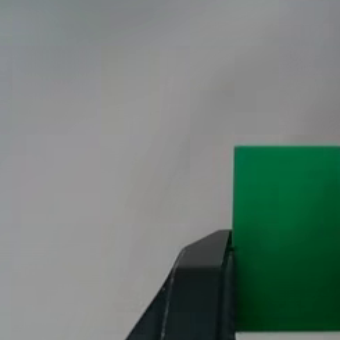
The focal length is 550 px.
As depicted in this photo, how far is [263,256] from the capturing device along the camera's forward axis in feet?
0.292

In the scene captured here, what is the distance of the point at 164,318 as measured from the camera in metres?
0.070

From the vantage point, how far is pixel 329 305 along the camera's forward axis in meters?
0.084

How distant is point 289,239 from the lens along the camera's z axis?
0.291 feet

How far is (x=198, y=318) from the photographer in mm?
68

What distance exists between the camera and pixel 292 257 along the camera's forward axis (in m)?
0.088

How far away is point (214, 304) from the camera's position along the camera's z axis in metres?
0.070

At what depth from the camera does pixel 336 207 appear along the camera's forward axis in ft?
0.291
